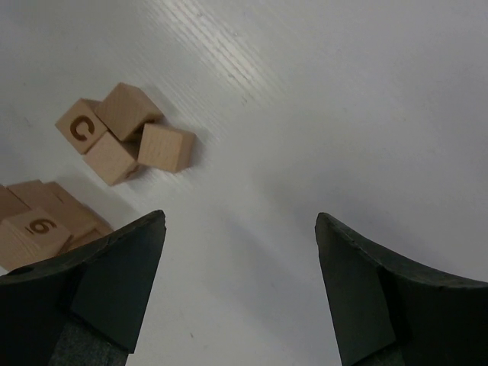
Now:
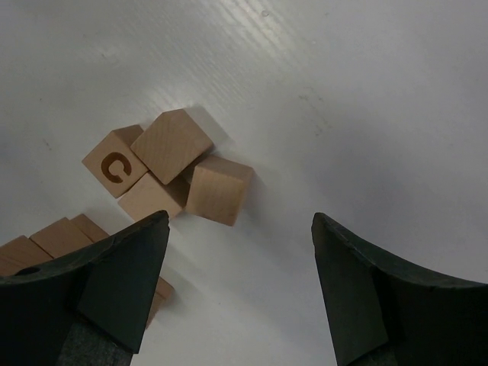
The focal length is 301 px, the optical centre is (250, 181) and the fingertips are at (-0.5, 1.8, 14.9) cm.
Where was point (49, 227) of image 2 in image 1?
[25, 183]
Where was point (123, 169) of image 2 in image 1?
[88, 129]
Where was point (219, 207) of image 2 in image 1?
[164, 157]
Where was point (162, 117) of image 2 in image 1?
[119, 86]
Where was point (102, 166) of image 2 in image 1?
[71, 127]
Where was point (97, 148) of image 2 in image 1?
[67, 112]
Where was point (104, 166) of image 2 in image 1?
[73, 127]
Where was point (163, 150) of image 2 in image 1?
[120, 112]
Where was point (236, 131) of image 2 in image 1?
[182, 104]
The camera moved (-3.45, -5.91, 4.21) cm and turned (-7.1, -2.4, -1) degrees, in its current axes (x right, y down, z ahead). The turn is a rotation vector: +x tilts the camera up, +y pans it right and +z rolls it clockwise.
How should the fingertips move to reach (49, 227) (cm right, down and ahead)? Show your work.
In image 1: (25, 183)
Lens distortion: small
With the camera's turn undone = (25, 183) rotated by (7.1, 2.4, 1) degrees = (43, 142)
Parallax in y = 142 − 227 = -85 px
Pixels from centre = 142 − 181 = -39 px
Depth = (focal length × move down − pixels from centre × move ahead) / parallax = (301 × (-5.91) − (-39) × 4.21) / (-85) = (-1778.91 − (-164.19)) / (-85) = -1614.72 / (-85) = 19.0 cm
Right of the camera ≈ -12.8 cm
Down from the camera ≈ 3.0 cm
From the fingertips = (right, down, depth) − fingertips = (-12.8, 3.0, 19.0) − (-0.5, 1.8, 14.9) = (-12.3, 1.2, 4.1) cm
If I closed now, would that point be between the fingertips? no
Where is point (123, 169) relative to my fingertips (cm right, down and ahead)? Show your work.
In image 1: (88, 129)
Lens distortion: small
With the camera's turn undone = (88, 129) rotated by (7.1, 2.4, 1) degrees = (101, 88)
Parallax in y = 88 − 169 = -81 px
Pixels from centre = 88 − 181 = -93 px
Depth = (focal length × move down − pixels from centre × move ahead) / parallax = (301 × (-5.91) − (-93) × 4.21) / (-81) = (-1778.91 − (-391.53)) / (-81) = -1387.38 / (-81) = 17.1 cm
Right of the camera = (x − centre x) × depth / focal length = (123 − 250) × 17.1 / 301 = -7.2 cm
Down from the camera = (y − centre y) × depth / focal length = (169 − 181) × 17.1 / 301 = -0.7 cm
From the fingertips = (right, down, depth) − fingertips = (-7.2, -0.7, 17.1) − (-0.5, 1.8, 14.9) = (-6.7, -2.5, 2.2) cm
If I closed now, would that point be between the fingertips? no
